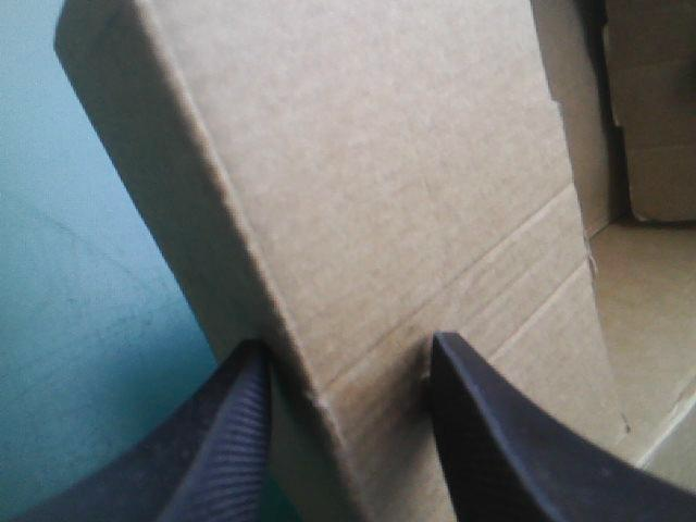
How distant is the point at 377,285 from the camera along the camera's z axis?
0.12 meters

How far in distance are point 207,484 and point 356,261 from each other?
5.3cm

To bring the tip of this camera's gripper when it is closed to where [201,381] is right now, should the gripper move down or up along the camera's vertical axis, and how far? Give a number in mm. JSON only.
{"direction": "down", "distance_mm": 59}

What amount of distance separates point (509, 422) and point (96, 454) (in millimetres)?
285

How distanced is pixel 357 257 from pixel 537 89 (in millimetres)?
77

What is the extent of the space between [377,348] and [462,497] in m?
0.03

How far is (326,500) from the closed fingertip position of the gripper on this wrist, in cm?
3.9

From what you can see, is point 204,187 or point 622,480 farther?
point 204,187

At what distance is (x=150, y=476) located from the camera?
68 mm

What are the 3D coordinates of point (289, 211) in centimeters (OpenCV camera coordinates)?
(-1.0, -0.4, 10.2)

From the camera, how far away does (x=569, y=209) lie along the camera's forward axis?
0.16 metres

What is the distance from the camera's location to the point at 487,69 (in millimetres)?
135

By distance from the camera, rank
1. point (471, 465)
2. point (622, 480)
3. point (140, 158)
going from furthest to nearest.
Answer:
point (140, 158) → point (471, 465) → point (622, 480)

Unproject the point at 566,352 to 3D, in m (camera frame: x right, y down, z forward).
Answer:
(0.067, 0.036, 0.162)

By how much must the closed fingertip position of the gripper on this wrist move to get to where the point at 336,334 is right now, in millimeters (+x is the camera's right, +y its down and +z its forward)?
(-3, -11, -10)

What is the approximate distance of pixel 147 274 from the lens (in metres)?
0.35

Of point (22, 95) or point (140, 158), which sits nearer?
point (140, 158)

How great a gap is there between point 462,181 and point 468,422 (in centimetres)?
6.1

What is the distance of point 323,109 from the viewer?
0.10m

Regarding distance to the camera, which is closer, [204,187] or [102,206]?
[204,187]

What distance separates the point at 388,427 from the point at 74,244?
0.29 meters

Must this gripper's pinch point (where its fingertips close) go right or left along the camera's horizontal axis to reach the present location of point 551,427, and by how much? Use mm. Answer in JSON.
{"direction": "right", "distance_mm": 29}

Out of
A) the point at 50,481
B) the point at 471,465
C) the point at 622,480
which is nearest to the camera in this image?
the point at 622,480

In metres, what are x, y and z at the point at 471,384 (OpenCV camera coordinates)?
(0.022, 0.026, 0.092)

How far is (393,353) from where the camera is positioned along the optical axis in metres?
0.12

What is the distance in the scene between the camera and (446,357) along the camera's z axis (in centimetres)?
10.4

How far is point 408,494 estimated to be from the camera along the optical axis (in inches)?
4.87
